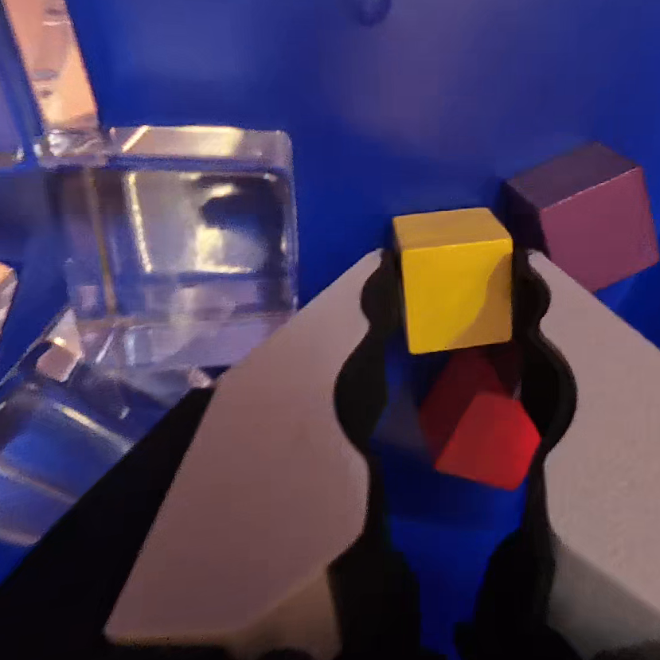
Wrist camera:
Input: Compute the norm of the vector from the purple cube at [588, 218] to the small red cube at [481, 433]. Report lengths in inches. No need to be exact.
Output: approx. 2in
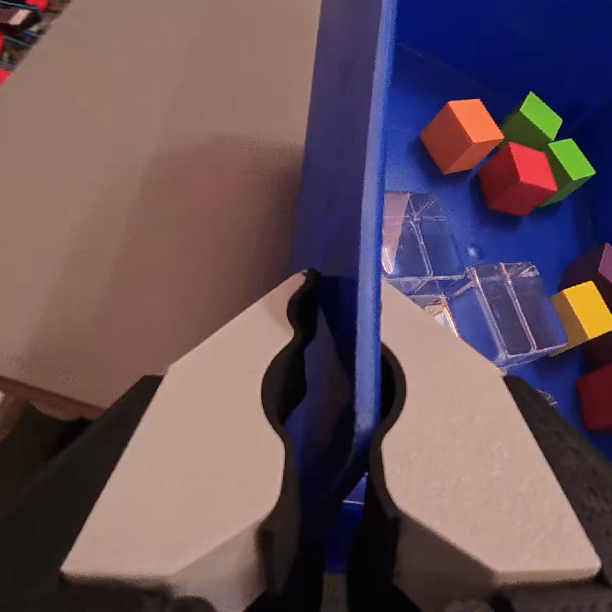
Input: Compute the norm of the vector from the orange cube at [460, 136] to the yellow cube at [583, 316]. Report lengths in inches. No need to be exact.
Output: approx. 4in
